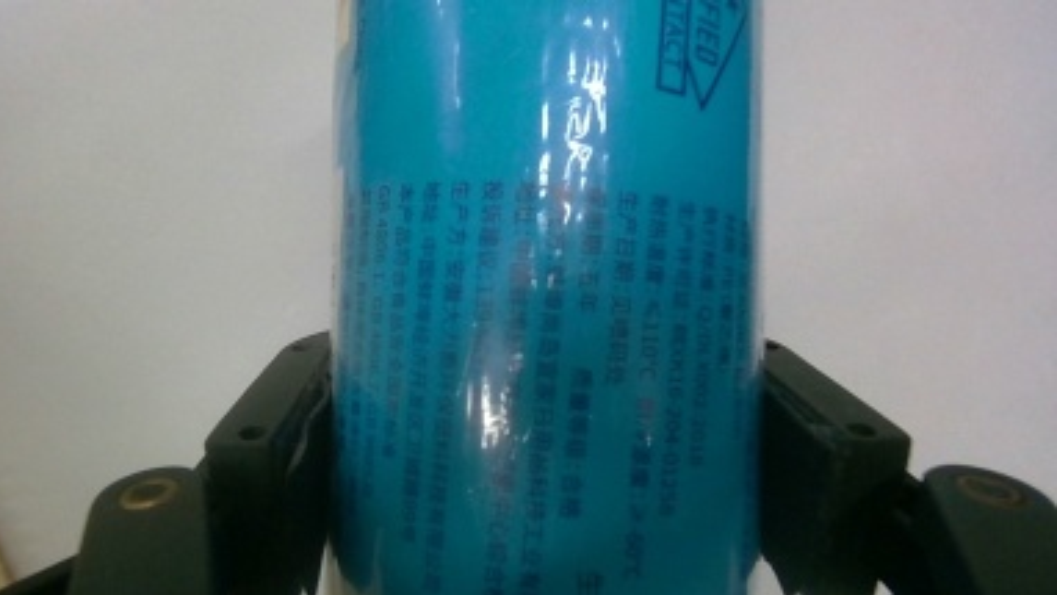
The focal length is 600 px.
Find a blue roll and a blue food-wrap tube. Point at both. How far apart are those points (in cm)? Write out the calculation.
Blue roll: pixel (546, 333), depth ≈ 6.2 cm
Blue food-wrap tube: pixel (546, 278), depth ≈ 6.2 cm
Gap across the image ≈ 0.6 cm
Depth gap = 6.2 − 6.2 = 0.0 cm
Distance = √(gap across the image² + depth gap²) = √(0.6² + 0.0²) = 0.6 cm
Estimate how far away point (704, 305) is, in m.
0.066
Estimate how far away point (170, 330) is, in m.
0.227
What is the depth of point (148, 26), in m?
0.231
